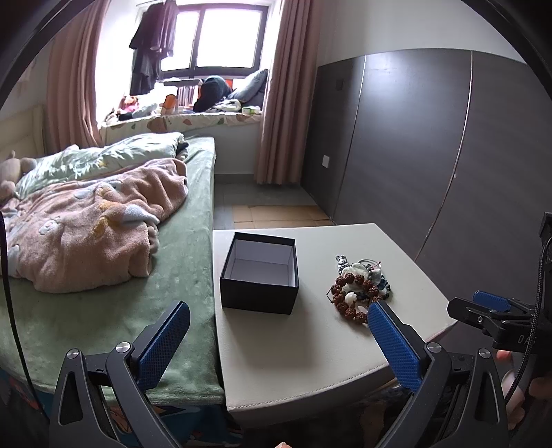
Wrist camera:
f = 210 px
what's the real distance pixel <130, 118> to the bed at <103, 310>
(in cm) Approximately 225.1 cm
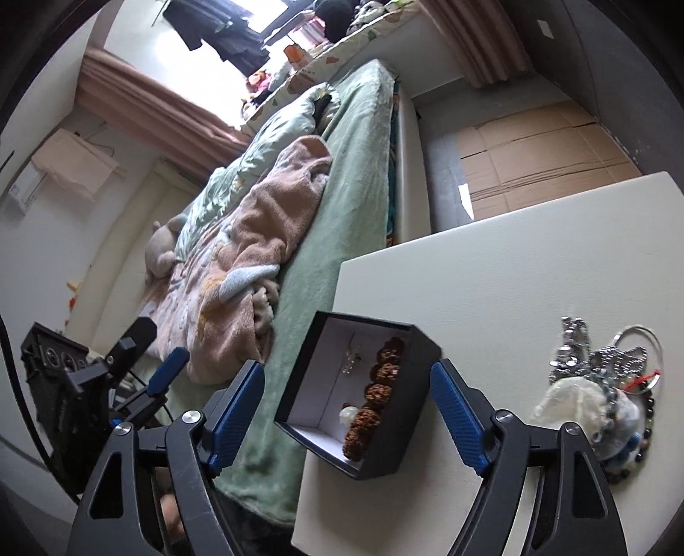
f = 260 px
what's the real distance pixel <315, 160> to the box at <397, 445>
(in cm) Approximately 57.0 cm
